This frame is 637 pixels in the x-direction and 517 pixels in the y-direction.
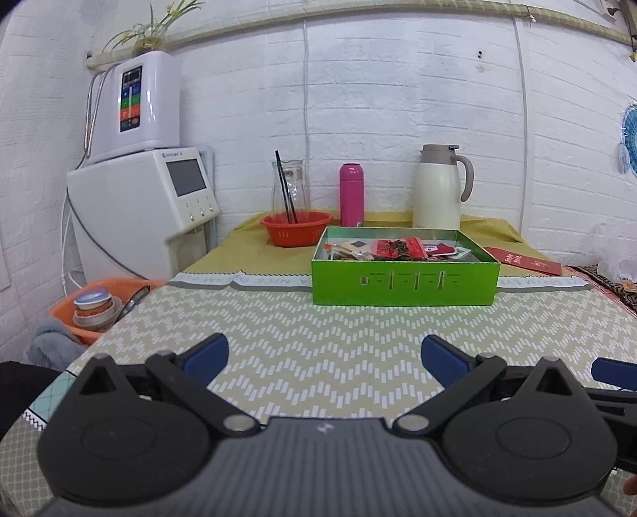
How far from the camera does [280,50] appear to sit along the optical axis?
691mm

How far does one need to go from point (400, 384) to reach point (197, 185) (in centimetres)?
73.0

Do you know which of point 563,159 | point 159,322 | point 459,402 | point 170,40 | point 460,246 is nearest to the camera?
point 459,402

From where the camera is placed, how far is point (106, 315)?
0.558m

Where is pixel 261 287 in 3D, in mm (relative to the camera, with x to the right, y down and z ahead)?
(-113, 39, 493)

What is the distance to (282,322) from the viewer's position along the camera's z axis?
38.7 centimetres

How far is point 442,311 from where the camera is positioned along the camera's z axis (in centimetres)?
40.0

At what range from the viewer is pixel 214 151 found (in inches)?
31.77

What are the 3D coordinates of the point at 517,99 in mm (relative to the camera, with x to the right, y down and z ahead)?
(577, -504, 665)

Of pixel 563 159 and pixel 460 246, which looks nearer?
pixel 460 246

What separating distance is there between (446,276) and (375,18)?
30.18 inches

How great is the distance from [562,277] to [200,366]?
0.668 meters

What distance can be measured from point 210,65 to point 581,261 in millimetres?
1438

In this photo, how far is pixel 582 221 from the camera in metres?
0.757

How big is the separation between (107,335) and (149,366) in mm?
369

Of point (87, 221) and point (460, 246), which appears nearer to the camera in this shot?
point (460, 246)

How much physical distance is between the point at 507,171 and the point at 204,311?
87.2 cm

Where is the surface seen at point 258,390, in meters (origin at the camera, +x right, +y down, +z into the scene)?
(-0.068, 0.122, 0.264)

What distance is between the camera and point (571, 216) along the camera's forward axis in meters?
0.758

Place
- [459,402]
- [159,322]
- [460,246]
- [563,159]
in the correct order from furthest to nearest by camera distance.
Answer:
[563,159]
[460,246]
[159,322]
[459,402]

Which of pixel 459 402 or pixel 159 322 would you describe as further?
pixel 159 322

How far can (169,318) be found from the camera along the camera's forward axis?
0.388 meters

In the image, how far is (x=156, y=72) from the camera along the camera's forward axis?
0.546m
